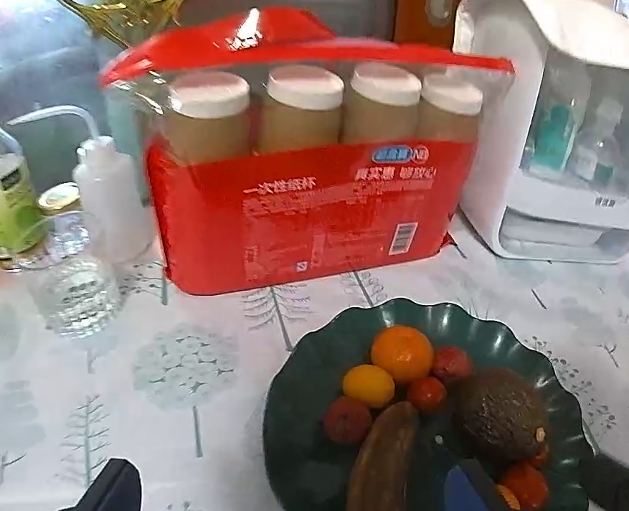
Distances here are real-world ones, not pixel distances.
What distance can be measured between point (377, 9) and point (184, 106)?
0.342 m

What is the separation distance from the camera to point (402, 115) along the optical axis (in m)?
0.333

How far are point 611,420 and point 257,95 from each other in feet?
1.286

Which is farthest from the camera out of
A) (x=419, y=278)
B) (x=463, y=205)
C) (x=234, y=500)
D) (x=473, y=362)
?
(x=463, y=205)

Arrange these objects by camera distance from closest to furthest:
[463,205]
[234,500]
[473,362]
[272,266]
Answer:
[234,500], [473,362], [272,266], [463,205]

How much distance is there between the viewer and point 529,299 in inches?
16.62

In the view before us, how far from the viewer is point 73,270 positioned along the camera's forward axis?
1.063 ft

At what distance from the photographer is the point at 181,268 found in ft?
1.209

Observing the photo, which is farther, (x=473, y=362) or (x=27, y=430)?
(x=473, y=362)

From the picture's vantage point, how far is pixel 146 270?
0.421 meters

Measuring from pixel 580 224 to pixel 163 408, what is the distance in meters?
0.469

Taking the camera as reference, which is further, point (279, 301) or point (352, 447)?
point (279, 301)

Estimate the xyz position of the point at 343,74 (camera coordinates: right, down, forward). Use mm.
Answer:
(23, -139, 319)

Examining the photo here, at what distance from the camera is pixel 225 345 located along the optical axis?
1.146 ft

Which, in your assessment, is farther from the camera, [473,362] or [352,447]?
[473,362]

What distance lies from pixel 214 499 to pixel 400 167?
286 mm

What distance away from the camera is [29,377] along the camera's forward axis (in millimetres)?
307

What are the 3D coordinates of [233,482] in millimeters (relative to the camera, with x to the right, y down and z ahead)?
(-53, 146, 256)

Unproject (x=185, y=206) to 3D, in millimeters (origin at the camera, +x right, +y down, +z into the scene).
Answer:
(-94, -39, 316)

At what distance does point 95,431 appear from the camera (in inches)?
10.84

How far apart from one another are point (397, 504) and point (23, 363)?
325 mm

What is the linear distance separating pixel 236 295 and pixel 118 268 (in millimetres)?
134

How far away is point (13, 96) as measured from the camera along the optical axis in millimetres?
415
